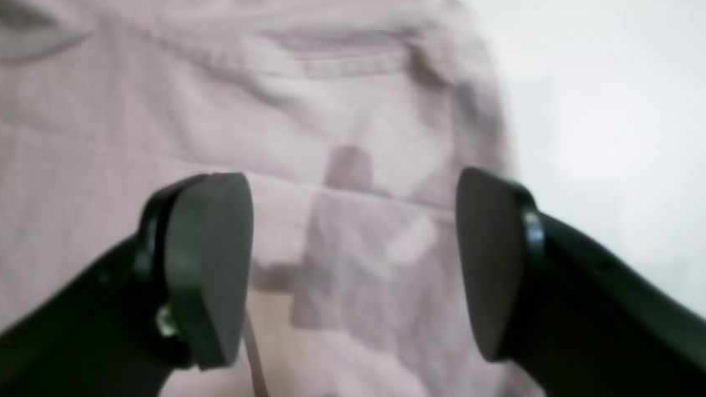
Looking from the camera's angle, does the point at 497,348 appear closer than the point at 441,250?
Yes

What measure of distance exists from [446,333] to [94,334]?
15.5 centimetres

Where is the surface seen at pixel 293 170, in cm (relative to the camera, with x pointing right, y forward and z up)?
(-2.7, 20.6, 1.2)

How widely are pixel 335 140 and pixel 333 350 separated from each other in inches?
3.69

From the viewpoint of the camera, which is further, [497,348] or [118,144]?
[118,144]

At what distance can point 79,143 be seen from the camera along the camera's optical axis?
211 mm

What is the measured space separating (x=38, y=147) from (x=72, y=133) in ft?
0.056

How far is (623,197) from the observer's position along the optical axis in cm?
20.0

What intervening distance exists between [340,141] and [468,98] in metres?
0.061

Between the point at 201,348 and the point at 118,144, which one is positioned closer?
the point at 201,348

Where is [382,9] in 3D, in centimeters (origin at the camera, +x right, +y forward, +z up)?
(1.4, 21.9, 8.8)

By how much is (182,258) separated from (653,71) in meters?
0.219

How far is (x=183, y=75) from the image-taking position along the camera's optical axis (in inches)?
8.50

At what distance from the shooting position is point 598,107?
0.206 m

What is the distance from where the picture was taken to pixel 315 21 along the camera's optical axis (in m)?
0.219

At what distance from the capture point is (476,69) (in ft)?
0.695

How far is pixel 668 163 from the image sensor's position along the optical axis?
20.2 centimetres

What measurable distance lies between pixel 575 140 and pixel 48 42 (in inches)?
9.86

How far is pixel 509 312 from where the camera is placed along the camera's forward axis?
8.4 centimetres

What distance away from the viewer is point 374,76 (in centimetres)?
21.4

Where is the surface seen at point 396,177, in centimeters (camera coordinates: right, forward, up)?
(1.9, 20.6, 0.9)
